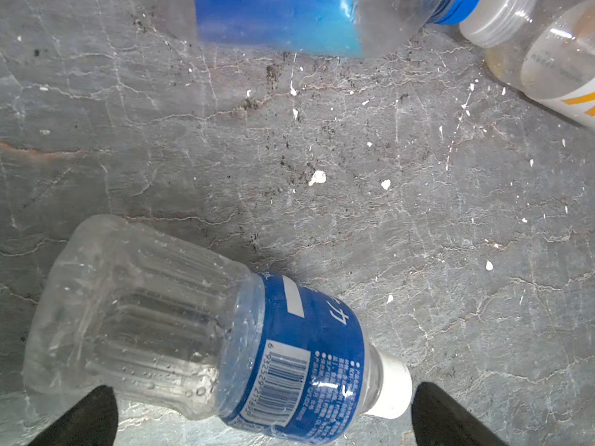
In the direction the gripper is pointing, how far off is the blue-label bottle at (217,333)? [centimetres] No need to be exact. Leave out the unit.

2

Before grasping the blue-label bottle at (217,333), does the gripper need to go left?

yes

What vertical offset, in the gripper frame, lies between the blue-label bottle at (217,333) and the gripper's approach axis? [centimetres] No need to be exact. Leave out the unit. Count up as positive.

1

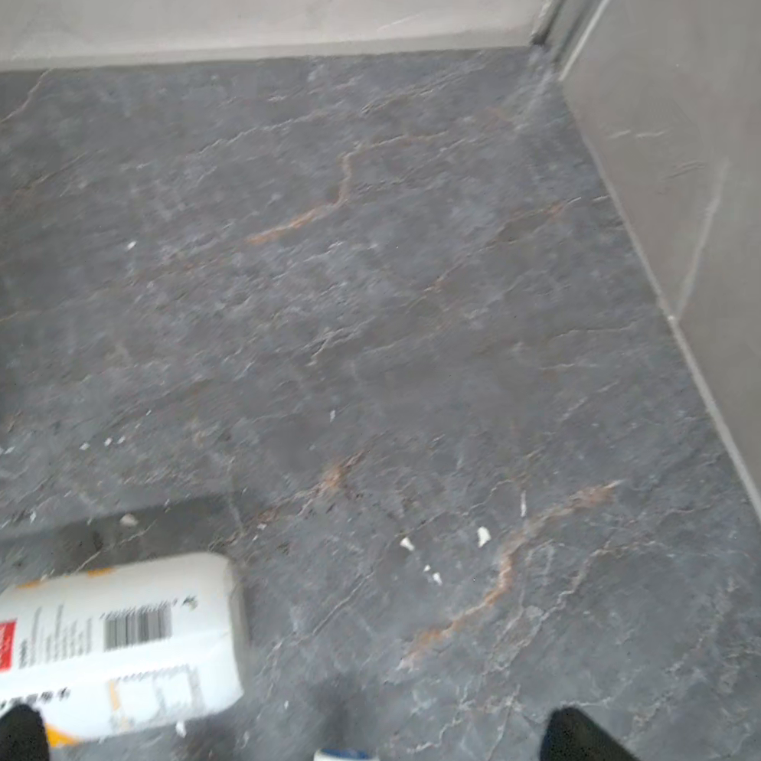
In the direction the gripper is pointing, how far off is the white-labelled bottle at (112,651)? [centimetres] No need to be exact. Leave out the unit.

9

Before grasping the white-labelled bottle at (112,651), does the gripper need to go left?

yes

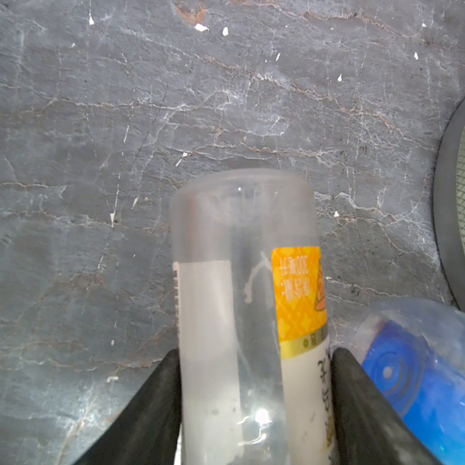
Before grasping the orange-and-white label at (300,298), does the gripper need to go left?

no

